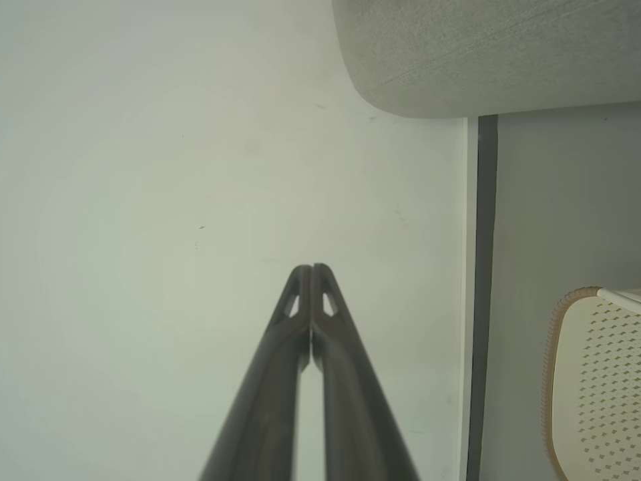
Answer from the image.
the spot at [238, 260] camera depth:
66 cm
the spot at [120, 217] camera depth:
61 cm
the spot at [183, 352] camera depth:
69 cm
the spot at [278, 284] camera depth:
68 cm
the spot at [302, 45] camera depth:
59 cm
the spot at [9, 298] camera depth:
61 cm
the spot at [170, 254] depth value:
64 cm
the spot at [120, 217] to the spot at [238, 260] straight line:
23 cm
